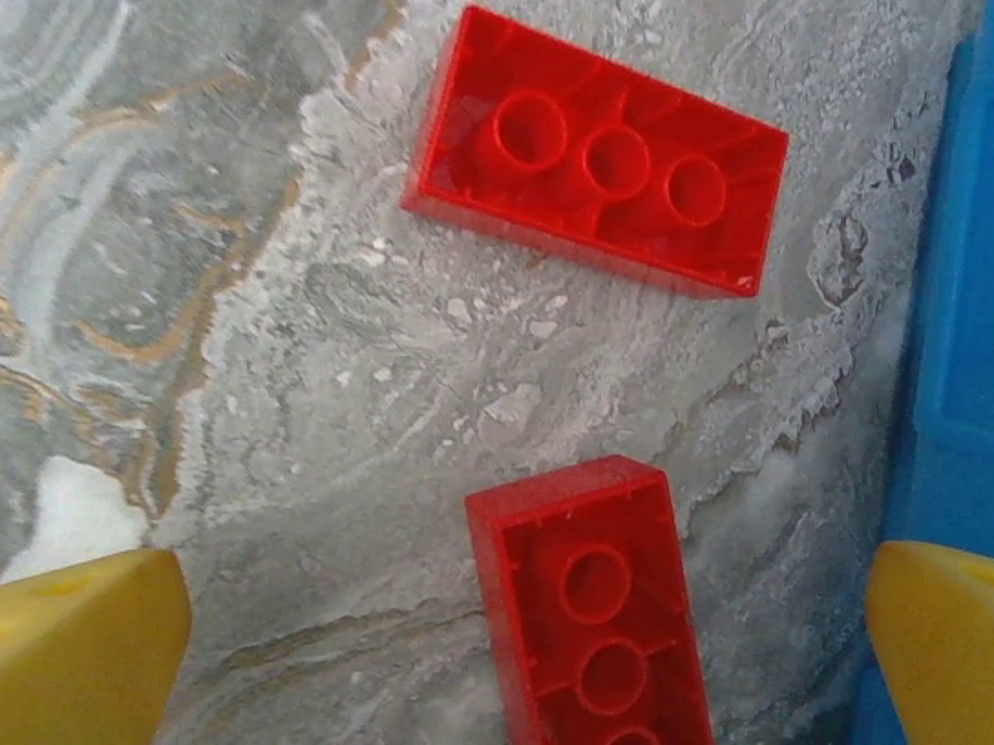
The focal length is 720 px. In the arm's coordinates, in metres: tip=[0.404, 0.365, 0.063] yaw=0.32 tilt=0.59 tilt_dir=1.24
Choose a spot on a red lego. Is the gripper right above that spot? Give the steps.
Red lego: at (556, 150)
Spot straight below the gripper: (456, 516)
Offset right in the image: about 0.014 m
Offset up in the image: about 0.063 m
Image right, in the arm's axes = (cos(yaw), sin(yaw)) = (cos(0.32), sin(0.32)) = (0.949, 0.315)
Image up, in the arm's axes = (-sin(yaw), cos(yaw)) = (-0.315, 0.949)
Move = offset right * image right + offset up * image up = 0.014 * (0.949, 0.315) + 0.063 * (-0.315, 0.949) = (-0.007, 0.064) m
Target = tip + move = (0.404, 0.365) + (-0.007, 0.064) = (0.397, 0.429) m
Distance to move = sqrt((-0.007)^2 + 0.064^2) = 0.064 m
Lined up (within 0.02 m)? 0.064 >= 0.02, so no
